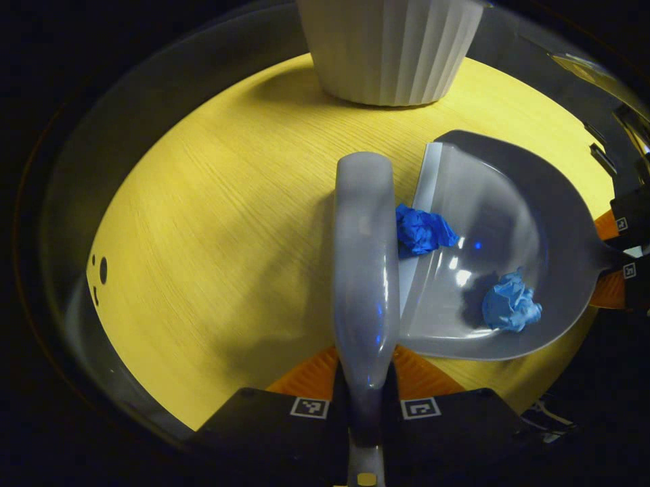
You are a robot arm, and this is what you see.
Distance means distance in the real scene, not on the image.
[INFO] range the spot at (x=251, y=219) to the spot at (x=347, y=218): 0.12m
[INFO] depth reading for the spot at (x=335, y=410): 0.06m
[INFO] farther object (the spot at (x=252, y=344) | the spot at (x=251, y=219)): the spot at (x=251, y=219)
[INFO] measured depth of the spot at (x=347, y=218): 0.12m
[INFO] range to the spot at (x=294, y=106): 0.25m
[INFO] the spot at (x=300, y=249) distance to camera: 0.18m
[INFO] Euclidean the spot at (x=449, y=264)–the spot at (x=294, y=106): 0.30m
